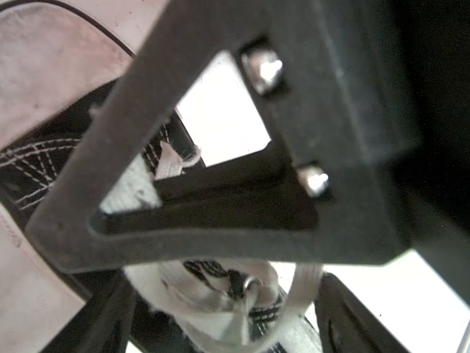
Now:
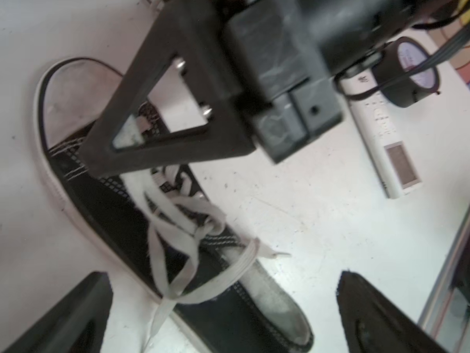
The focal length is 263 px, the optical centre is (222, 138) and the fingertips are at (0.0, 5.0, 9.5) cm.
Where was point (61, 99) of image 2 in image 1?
[1, 74]
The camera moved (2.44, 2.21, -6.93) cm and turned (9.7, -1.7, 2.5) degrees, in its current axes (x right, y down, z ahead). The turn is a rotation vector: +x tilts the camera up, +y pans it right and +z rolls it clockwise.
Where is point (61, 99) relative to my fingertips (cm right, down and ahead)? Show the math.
Match in image 1: (1, 74)
Lens distortion: small
Without the rotation = (1, 74) rotated by (-9.7, 1.7, -2.5) degrees = (17, 130)
Shift in x = 17 - 61 = -44 px
Pixels from centre = 17 - 222 = -205 px
Depth = (focal length * move right - pixels from centre * move ahead) / shift = (263 * 2.44 - (-205) * (-6.93)) / (-44) = (641.72 - 1420.65) / (-44) = -778.93 / (-44) = 17.7 cm
Right of the camera = (x - centre x) * depth / focal length = (61 - 222) * 17.7 / 263 = -10.8 cm
Down from the camera = (y - centre y) * depth / focal length = (99 - 138) * 17.7 / 263 = -2.6 cm
From the fingertips = (right, down, depth) - fingertips = (-10.8, -2.6, 17.7) - (0.0, 5.0, 9.5) = (-10.8, -7.6, 8.2) cm
Is that point where the fingertips would close? no
